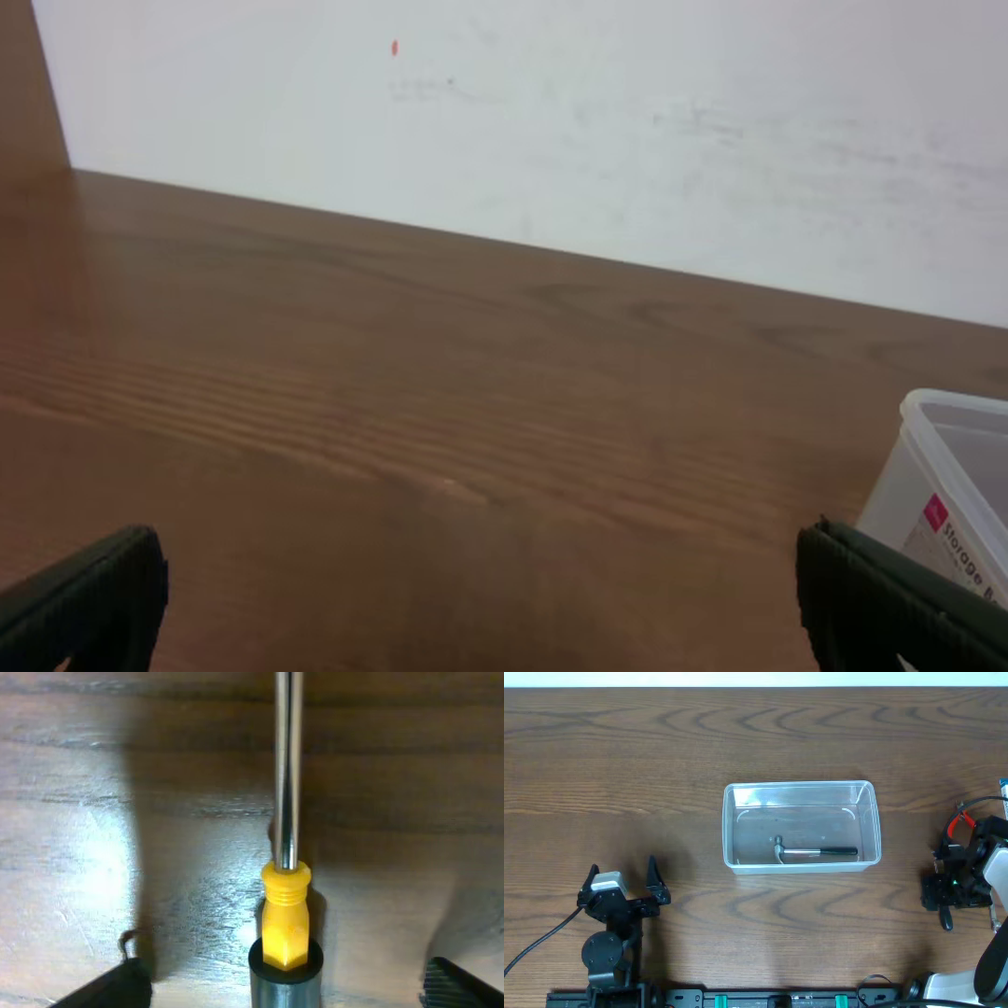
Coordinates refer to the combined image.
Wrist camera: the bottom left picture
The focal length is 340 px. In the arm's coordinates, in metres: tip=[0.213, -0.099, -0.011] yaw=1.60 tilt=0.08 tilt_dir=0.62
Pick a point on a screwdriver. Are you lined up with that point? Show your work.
Screwdriver: pixel (286, 909)
Where the gripper would land: (283, 986)
Gap right in the image ≈ 0.001 m
Gap up in the image ≈ 0.033 m
Image right, in the arm's axes = (cos(yaw), sin(yaw)) = (cos(1.60), sin(1.60)) = (-0.029, 1.000)
Image up, in the arm's axes = (-sin(yaw), cos(yaw)) = (-1.000, -0.029)
Move = gap right × image right + gap up × image up = 0.001 × (-0.029, 1.000) + 0.033 × (-1.000, -0.029) = (-0.033, 0.000) m
New position = tip + move = (0.213, -0.099) + (-0.033, 0.000) = (0.180, -0.099) m
Distance to move = √((-0.033)² + 0.000²) = 0.033 m
Lined up (within 0.02 m)? 0.033 ≥ 0.02, so no
